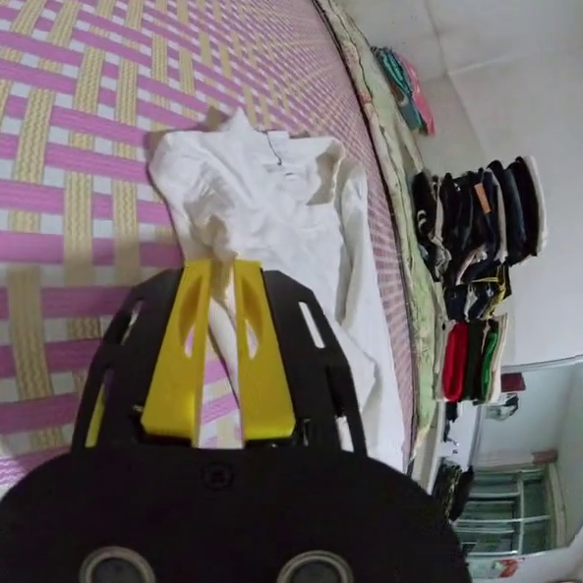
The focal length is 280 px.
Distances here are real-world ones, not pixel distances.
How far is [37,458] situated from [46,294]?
86mm

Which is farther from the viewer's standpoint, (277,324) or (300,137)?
(300,137)

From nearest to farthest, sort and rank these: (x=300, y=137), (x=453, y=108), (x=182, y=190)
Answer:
1. (x=182, y=190)
2. (x=300, y=137)
3. (x=453, y=108)

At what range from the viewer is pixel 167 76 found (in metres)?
0.168

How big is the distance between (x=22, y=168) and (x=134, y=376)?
126mm

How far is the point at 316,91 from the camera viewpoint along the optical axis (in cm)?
45.8

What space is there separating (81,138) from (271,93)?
0.912ft

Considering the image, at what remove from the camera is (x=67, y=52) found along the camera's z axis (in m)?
0.095

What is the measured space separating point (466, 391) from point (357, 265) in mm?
748

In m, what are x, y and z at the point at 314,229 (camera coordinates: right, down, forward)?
(0.029, -0.075, 0.335)

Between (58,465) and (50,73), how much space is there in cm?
20.2

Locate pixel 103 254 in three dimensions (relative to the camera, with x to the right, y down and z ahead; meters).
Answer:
(-0.102, -0.019, 0.127)

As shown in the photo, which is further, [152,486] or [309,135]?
[309,135]

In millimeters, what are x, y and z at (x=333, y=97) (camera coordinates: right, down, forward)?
(119, -444, 552)

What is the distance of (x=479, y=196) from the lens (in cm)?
80.2

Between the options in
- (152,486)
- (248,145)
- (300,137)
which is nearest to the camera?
(152,486)

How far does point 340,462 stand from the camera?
5.6cm

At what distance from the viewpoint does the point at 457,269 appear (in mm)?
998

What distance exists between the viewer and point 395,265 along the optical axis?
0.748 m

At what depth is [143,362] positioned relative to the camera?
7.1 centimetres

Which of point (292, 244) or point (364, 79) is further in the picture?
point (364, 79)

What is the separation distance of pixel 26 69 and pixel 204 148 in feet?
0.453

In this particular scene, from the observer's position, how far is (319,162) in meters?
0.378
